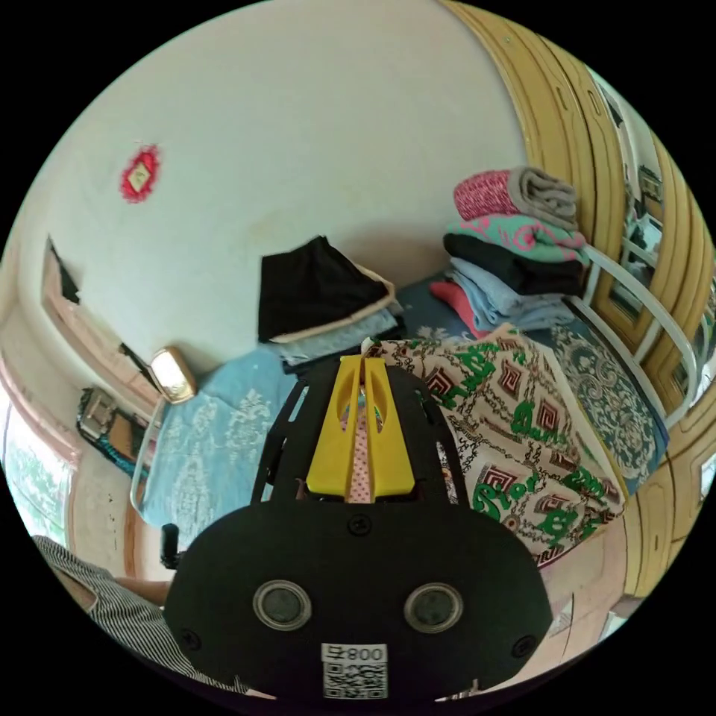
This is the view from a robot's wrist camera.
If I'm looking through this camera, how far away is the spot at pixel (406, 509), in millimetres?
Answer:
48 mm
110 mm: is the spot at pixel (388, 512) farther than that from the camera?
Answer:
no
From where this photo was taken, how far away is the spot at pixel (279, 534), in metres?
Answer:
0.041 m
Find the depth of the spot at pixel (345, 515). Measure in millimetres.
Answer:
47 mm
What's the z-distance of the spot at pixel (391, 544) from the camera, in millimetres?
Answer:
41 mm
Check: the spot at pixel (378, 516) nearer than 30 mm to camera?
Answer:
no
